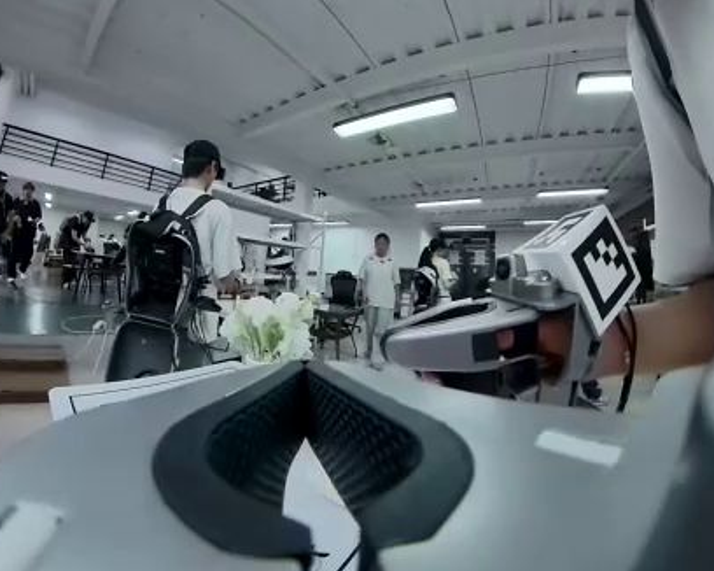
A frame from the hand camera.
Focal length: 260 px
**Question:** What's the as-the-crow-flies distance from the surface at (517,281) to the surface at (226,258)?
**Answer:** 3.6 feet

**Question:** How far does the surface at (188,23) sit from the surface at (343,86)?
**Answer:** 4.7 feet

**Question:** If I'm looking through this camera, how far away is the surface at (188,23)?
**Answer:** 3.5 feet

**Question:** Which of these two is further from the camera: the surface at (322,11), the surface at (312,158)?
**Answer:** the surface at (312,158)

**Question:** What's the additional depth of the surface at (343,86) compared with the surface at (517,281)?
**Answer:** 5.9 feet

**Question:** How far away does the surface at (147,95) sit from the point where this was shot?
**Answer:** 5.4 feet

